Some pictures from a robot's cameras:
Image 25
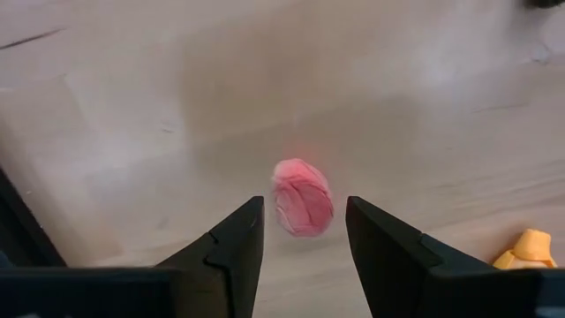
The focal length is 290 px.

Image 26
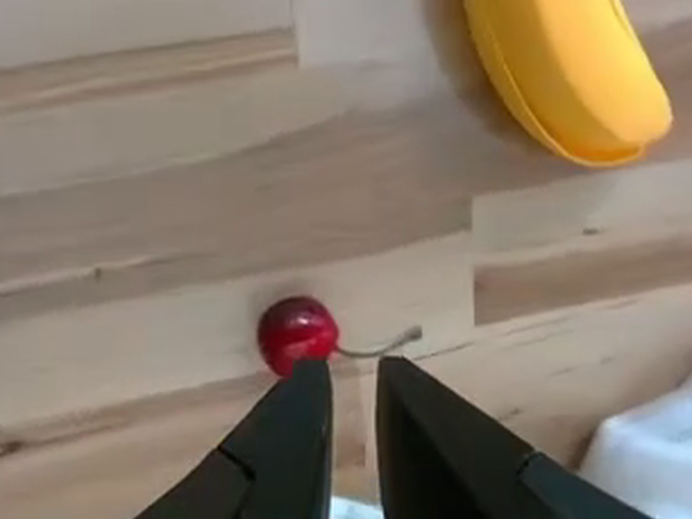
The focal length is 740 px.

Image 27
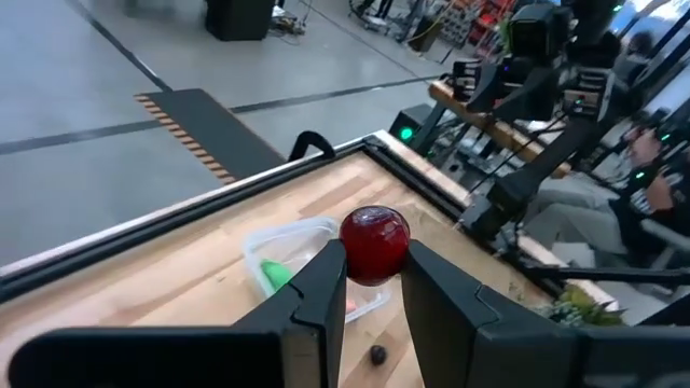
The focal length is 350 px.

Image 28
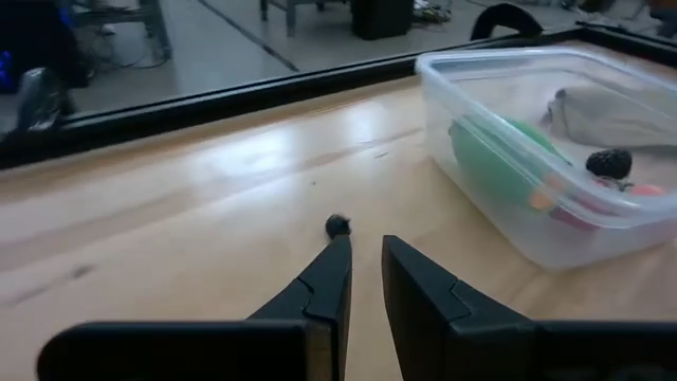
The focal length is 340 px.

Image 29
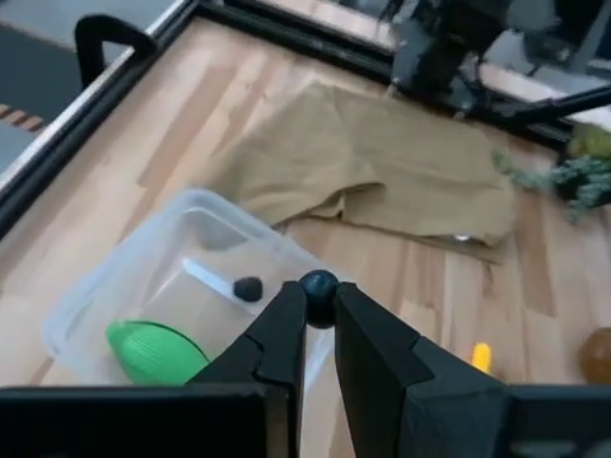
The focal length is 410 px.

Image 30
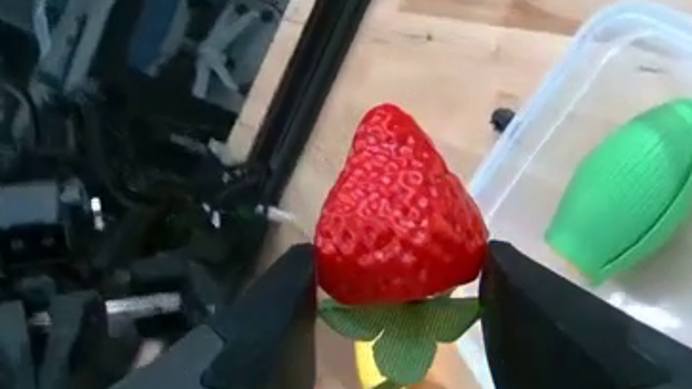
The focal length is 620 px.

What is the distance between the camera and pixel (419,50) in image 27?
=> Close to 578.5 centimeters.
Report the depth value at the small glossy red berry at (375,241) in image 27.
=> Close to 9.5 centimeters.
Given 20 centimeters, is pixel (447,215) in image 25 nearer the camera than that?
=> yes
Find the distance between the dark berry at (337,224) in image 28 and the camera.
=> Around 19.8 centimeters.
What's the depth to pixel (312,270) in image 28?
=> 7.8 centimeters or so.
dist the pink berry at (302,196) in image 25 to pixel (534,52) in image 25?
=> That's roughly 10.7 centimeters.
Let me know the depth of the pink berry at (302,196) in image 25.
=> 11.1 centimeters, roughly.
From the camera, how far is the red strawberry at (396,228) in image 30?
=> The camera is 10.0 centimeters from the red strawberry at (396,228) in image 30.
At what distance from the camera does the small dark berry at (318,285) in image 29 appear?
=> The small dark berry at (318,285) in image 29 sits about 10.7 centimeters away.
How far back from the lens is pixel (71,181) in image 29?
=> 39.8 centimeters.
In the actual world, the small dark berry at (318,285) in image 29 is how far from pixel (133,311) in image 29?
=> About 28.4 centimeters apart.
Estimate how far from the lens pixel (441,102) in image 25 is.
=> It's about 12.0 centimeters away.
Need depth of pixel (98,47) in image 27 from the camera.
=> Maybe 238.4 centimeters.
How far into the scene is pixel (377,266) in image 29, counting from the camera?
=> Approximately 43.7 centimeters.
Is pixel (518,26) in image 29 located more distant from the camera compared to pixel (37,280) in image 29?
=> yes
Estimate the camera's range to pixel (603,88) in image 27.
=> Approximately 37.0 centimeters.
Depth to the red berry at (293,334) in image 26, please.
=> It's 21.4 centimeters away.
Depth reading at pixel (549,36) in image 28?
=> Somewhere near 54.3 centimeters.
